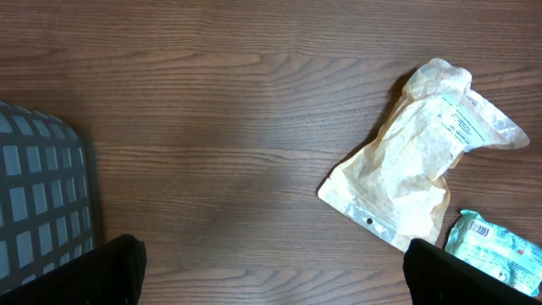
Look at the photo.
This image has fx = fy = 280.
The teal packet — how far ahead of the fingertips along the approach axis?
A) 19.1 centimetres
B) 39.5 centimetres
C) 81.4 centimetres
A) 19.1 centimetres
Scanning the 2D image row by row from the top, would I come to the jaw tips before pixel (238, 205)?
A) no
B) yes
A) no
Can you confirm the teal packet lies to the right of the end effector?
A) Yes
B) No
A) Yes
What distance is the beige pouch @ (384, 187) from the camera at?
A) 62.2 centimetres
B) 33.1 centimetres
B) 33.1 centimetres
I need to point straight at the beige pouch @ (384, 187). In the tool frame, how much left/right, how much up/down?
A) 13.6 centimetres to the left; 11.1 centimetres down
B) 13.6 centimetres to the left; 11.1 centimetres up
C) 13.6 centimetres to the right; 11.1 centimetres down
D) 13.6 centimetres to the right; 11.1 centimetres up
C) 13.6 centimetres to the right; 11.1 centimetres down
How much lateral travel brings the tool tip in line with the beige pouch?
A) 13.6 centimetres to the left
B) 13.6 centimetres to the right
B) 13.6 centimetres to the right
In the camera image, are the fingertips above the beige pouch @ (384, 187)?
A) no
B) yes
A) no
